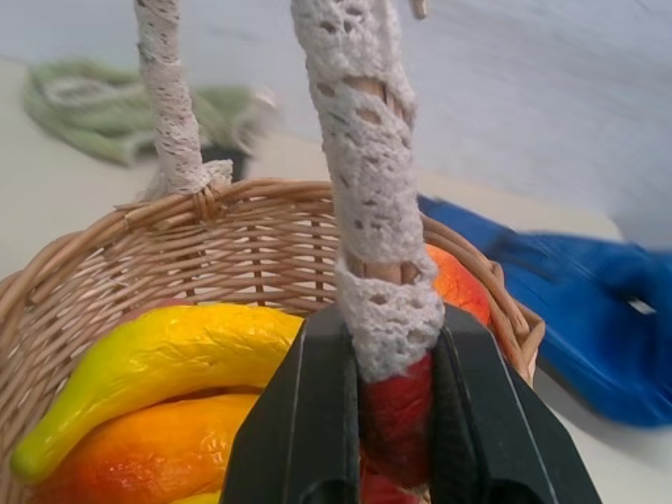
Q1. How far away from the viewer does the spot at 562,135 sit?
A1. Estimated at 63.5 cm.

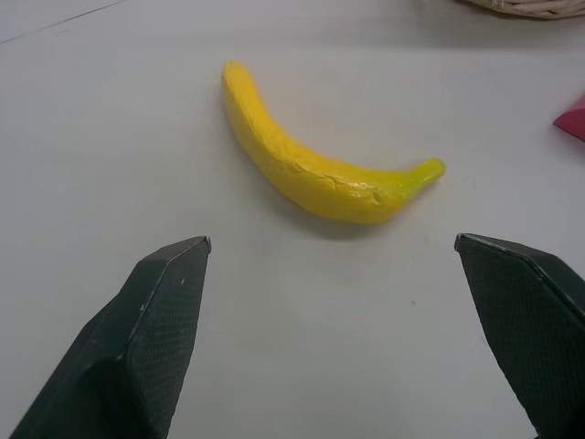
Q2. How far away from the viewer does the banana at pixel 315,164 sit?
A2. Estimated at 18.2 cm.

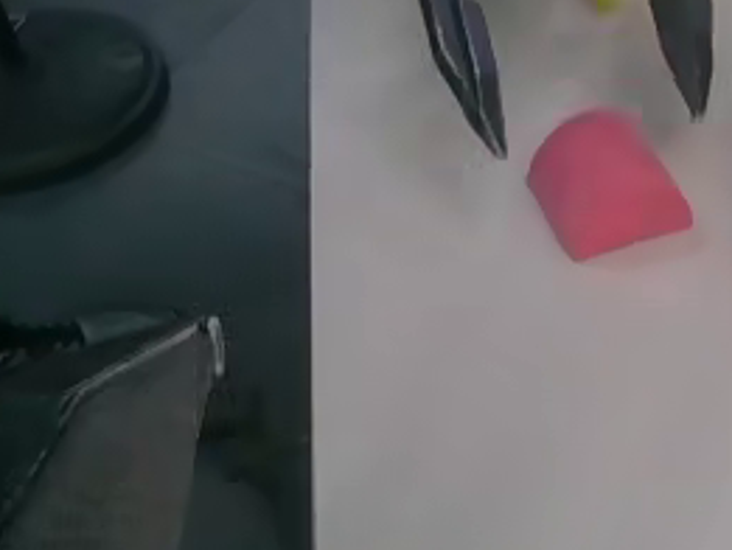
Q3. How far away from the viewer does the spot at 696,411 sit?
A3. Estimated at 32.1 cm.

